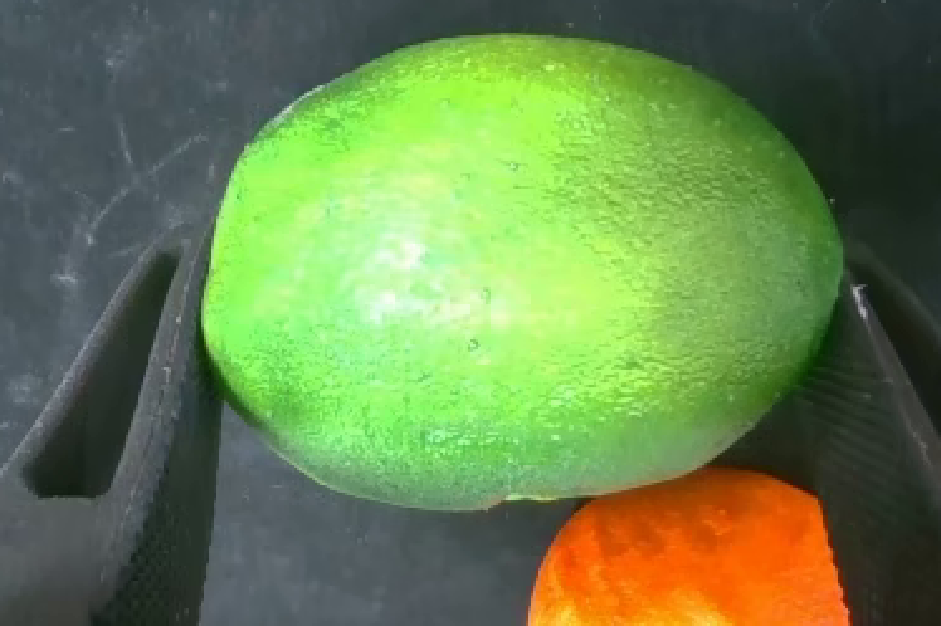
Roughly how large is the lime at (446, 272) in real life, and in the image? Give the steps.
Real size ~ 7.7 cm
Edge pixels: (210, 272), (841, 272)
Size in the image = 841 - 210 = 631 px
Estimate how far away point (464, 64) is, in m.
0.09
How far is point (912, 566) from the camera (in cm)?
8.4
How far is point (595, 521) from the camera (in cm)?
15.1
